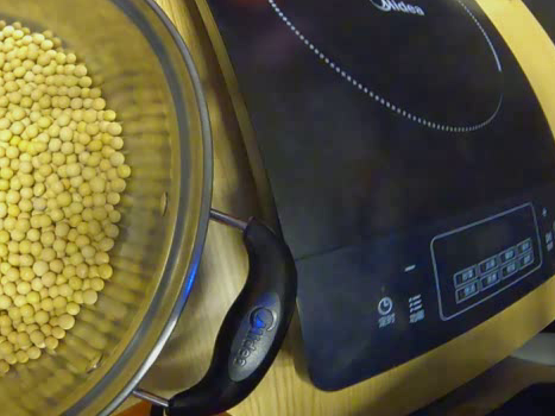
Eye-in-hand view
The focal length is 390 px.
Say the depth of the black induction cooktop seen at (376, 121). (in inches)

6.4 in

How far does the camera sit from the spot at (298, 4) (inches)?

6.5 in

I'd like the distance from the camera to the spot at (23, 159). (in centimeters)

13.7 cm

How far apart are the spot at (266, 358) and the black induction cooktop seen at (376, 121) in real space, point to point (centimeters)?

11.8 cm

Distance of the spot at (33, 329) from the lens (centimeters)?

12.8 cm

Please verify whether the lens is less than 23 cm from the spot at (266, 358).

Yes

